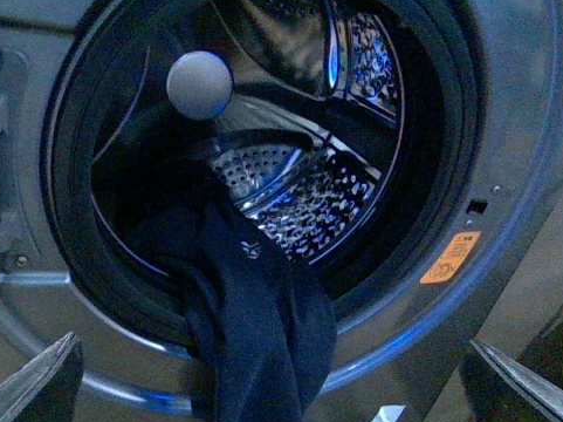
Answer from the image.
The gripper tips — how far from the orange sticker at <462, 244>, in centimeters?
41.9 cm
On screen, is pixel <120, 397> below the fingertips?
yes
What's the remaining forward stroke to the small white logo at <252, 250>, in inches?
15.4 in
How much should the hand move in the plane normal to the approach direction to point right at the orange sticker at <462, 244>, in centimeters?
22.4 cm right, then 14.2 cm down
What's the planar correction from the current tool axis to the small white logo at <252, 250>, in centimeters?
2.2 cm right, then 18.4 cm down
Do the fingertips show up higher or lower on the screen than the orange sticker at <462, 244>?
lower
